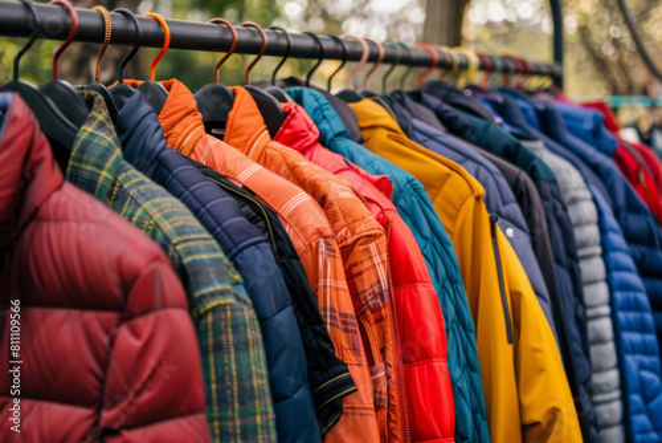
The hanger hook seen at column 105, row 40 — how long is it? Answer in feet.
Answer:
0.3 feet
Along its longest axis, how long is the jacket zipper seen at column 501, row 277? Answer in feet.
Answer:
0.7 feet
